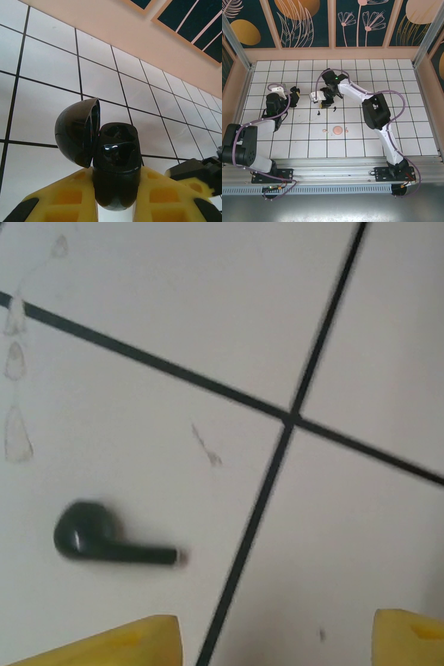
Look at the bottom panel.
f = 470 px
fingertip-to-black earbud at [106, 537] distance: 0.057 meters.
